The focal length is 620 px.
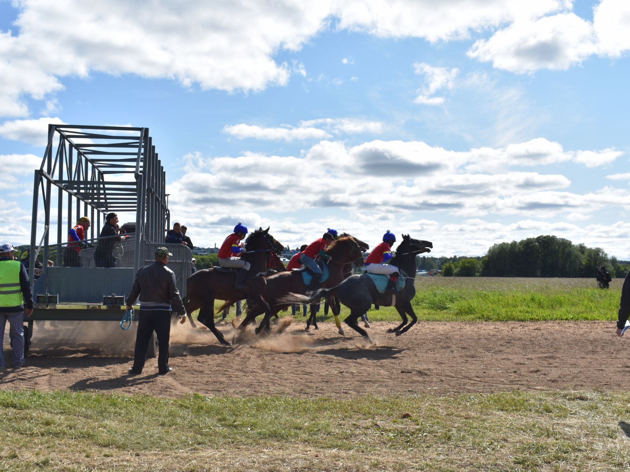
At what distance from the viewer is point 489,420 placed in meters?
6.07

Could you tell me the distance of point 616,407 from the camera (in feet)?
21.9

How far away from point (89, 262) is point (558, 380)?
8.89 m

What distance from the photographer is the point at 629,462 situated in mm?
4820

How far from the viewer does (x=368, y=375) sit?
8.88 meters

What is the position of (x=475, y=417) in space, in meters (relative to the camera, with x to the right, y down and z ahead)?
(1.63, 1.84, 6.21)

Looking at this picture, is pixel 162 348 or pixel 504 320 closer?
pixel 162 348

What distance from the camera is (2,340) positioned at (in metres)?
9.26

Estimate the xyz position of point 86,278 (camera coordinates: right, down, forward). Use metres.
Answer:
(-3.81, 0.71, 10.34)

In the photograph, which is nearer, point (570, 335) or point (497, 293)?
point (570, 335)

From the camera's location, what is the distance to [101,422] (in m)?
5.94

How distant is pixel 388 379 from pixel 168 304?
3.38 metres

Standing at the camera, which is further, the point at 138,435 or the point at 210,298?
the point at 210,298

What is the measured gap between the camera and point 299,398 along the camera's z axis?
7.17m

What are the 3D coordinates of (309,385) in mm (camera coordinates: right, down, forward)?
(-72, 1962, 8087)

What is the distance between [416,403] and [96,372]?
4.84 metres

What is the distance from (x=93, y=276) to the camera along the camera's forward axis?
10361mm

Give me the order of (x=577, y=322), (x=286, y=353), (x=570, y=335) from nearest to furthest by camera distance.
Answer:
(x=286, y=353)
(x=570, y=335)
(x=577, y=322)

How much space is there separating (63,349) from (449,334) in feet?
27.3

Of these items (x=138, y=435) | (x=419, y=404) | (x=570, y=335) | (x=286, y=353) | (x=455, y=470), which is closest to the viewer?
(x=455, y=470)

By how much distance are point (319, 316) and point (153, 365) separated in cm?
1005

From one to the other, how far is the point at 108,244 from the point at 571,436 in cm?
840

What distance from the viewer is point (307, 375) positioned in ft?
29.1
